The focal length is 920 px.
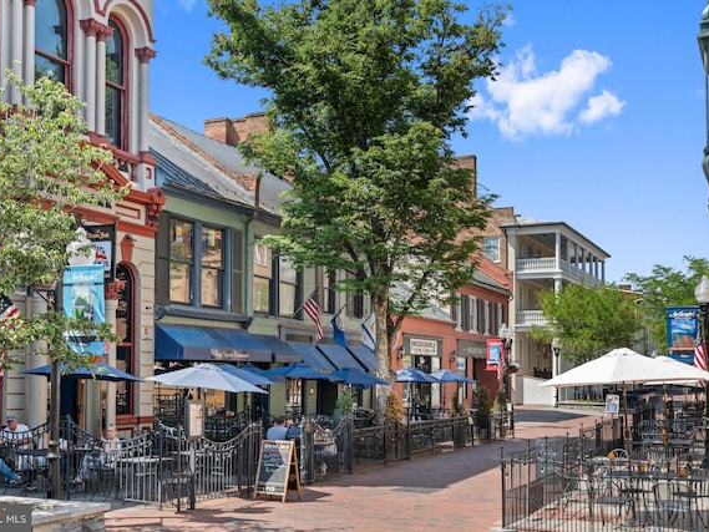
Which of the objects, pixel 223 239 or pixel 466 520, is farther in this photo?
pixel 223 239

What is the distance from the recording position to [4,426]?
54.4 feet

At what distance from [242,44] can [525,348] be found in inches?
1617

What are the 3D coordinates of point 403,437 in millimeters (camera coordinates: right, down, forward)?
(1243, 4400, 23594)

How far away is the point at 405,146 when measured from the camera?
22.0 metres

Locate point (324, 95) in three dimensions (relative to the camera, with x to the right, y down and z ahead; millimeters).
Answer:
(-751, -4285, 23118)

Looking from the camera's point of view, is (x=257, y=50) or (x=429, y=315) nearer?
(x=257, y=50)

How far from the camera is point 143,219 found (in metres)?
22.0

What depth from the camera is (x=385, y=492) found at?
17.1m

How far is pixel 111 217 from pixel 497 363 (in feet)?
70.3

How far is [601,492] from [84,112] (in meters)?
13.1

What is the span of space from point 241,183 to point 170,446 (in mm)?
11737

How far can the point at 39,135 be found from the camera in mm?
10631

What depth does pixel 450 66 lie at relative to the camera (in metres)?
23.6

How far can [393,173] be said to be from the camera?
21.8m

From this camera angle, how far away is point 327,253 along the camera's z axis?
2346 centimetres

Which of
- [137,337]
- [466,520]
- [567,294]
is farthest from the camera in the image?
[567,294]

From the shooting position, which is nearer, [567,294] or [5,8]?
[5,8]

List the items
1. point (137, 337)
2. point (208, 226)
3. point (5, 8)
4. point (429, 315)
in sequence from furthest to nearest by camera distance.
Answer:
point (429, 315) > point (208, 226) > point (137, 337) > point (5, 8)

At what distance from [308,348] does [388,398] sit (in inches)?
236

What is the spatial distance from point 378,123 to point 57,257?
47.5 feet

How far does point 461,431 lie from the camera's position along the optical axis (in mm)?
27460

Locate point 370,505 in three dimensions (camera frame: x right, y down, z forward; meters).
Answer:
(0.27, 4.01, 15.43)
